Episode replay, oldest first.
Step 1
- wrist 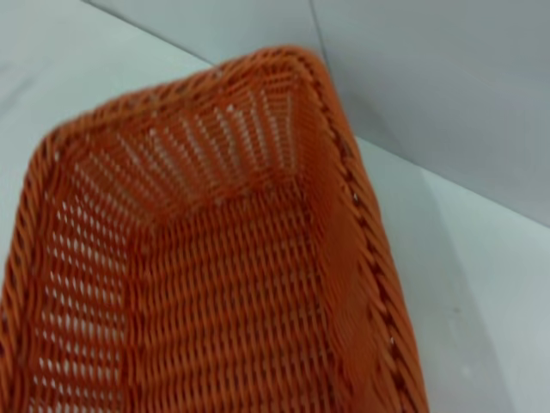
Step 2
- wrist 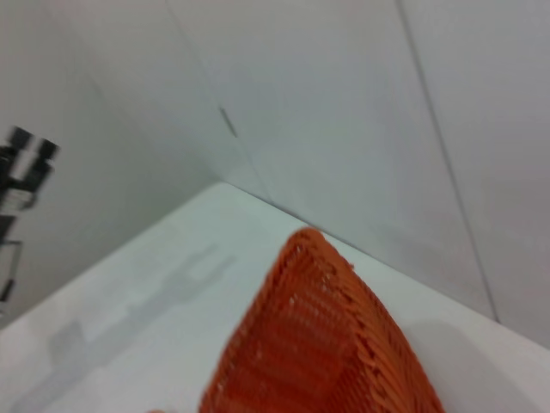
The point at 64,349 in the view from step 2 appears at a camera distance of 27.7 inches.
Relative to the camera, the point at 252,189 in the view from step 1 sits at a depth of 15.3 inches.
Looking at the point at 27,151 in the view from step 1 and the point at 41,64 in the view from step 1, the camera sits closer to the point at 27,151 in the view from step 1.
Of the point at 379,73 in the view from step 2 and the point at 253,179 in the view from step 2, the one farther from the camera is the point at 253,179 in the view from step 2.
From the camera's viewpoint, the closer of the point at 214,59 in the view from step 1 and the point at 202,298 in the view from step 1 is the point at 202,298 in the view from step 1.
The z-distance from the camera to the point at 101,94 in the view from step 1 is 20.7 inches.
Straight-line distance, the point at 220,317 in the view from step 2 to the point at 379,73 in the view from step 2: 14.3 inches.
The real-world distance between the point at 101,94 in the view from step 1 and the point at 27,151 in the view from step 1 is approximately 3.5 inches.
